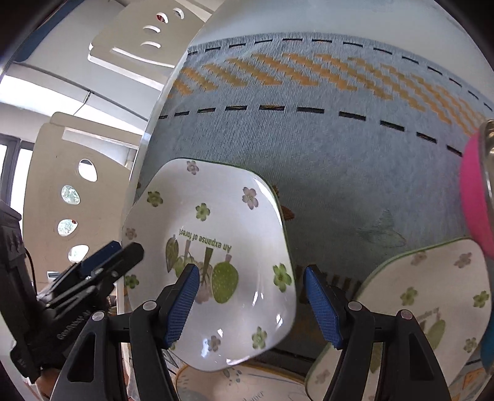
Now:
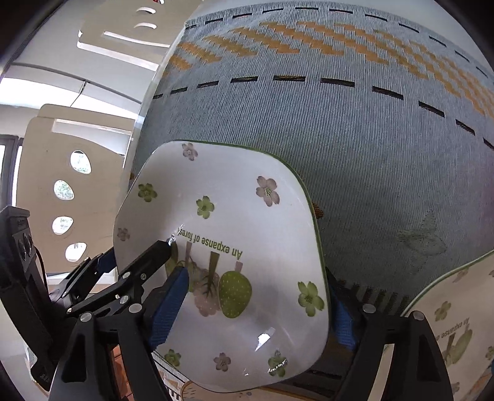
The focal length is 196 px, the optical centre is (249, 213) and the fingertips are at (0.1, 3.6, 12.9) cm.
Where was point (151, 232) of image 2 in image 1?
[156, 232]
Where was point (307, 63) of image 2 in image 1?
[287, 94]
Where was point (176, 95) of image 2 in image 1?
[179, 117]
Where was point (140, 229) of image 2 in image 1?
[146, 230]
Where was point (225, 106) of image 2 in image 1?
[220, 130]
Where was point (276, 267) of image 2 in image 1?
[257, 256]
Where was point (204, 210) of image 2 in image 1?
[202, 214]
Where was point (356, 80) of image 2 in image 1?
[326, 107]
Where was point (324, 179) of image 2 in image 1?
[294, 189]
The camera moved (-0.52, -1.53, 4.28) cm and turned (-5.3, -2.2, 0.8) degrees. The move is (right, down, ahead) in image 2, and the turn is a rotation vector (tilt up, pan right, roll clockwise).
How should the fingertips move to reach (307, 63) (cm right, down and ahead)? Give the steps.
In image 1: (287, 94)
Lens distortion: too large to triangulate
Depth by eye ~ 13.7 cm
Right of the camera ~ 5.5 cm
Down from the camera ~ -14.3 cm
From the fingertips = (right, down, depth) - fingertips = (5.5, -14.3, 13.7) - (0.1, 3.6, 12.9) = (5.4, -17.9, 0.8) cm
Between the fingers? no
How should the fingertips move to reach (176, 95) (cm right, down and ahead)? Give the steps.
In image 1: (179, 117)
Lens distortion: too large to triangulate
Depth by eye ~ 20.1 cm
Right of the camera ~ -9.3 cm
Down from the camera ~ -15.0 cm
From the fingertips = (right, down, depth) - fingertips = (-9.3, -15.0, 20.1) - (0.1, 3.6, 12.9) = (-9.4, -18.6, 7.2) cm
Between the fingers? no
